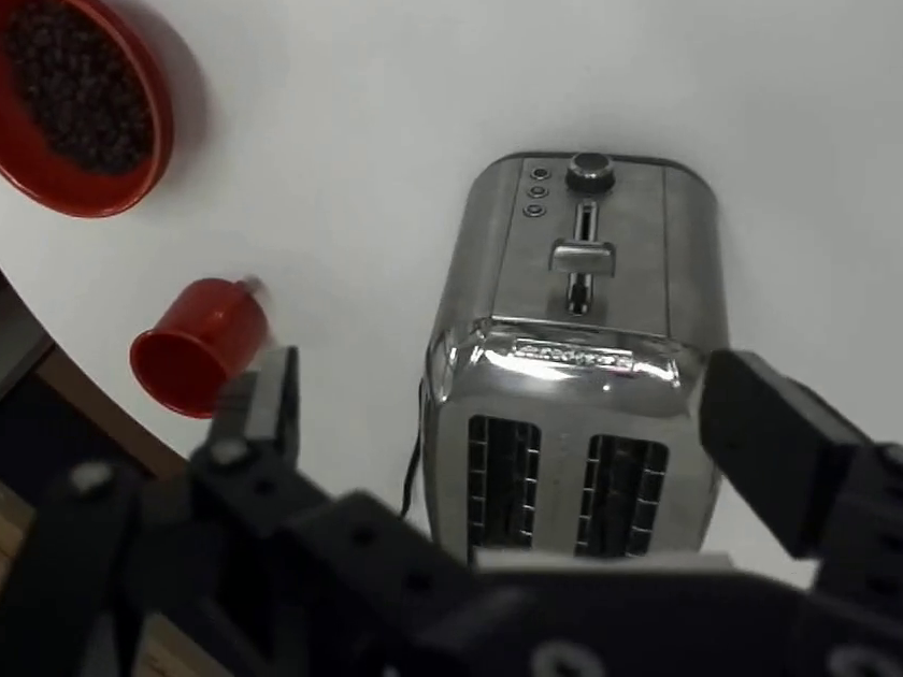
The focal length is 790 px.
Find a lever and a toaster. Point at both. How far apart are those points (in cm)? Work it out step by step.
Lever: at (583, 258), depth ≈ 40.9 cm
Toaster: at (569, 409), depth ≈ 38.2 cm
Difference in the image plane ≈ 7.6 cm
Depth difference = 40.9 - 38.2 = 2.7 cm
Total distance = √(difference in the image plane² + depth difference²) = √(7.6² + 2.7²) = 8.1 cm
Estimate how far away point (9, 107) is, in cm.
58.3
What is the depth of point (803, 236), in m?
0.495
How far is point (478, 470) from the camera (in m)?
0.429
